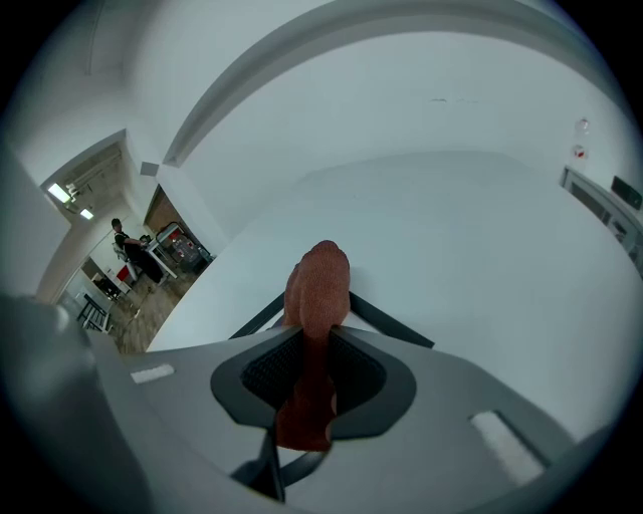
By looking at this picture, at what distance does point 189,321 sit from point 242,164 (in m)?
1.090

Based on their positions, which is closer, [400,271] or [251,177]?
[400,271]

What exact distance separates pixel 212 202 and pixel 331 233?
167.8 centimetres

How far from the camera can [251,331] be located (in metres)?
0.144

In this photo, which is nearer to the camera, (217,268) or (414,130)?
(217,268)

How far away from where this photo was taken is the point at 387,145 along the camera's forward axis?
22.66 inches

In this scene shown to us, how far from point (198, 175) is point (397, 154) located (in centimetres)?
165.4

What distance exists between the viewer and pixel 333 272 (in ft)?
0.348

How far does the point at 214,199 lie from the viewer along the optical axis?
1.301m

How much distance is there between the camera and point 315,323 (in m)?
0.096

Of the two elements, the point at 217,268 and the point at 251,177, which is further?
the point at 251,177

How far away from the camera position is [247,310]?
0.563ft

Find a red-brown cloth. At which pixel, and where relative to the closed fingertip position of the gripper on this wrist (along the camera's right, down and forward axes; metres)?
[319,285], offset (0.006, -0.030, -0.004)

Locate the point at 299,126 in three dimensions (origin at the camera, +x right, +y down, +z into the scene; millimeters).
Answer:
(-110, -647, 643)

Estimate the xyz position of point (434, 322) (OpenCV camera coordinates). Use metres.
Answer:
(0.088, 0.055, 0.096)

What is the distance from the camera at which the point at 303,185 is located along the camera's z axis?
54.2cm

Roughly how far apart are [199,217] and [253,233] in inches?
64.62

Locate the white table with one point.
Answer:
(481,230)

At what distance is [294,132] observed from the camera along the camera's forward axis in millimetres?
669
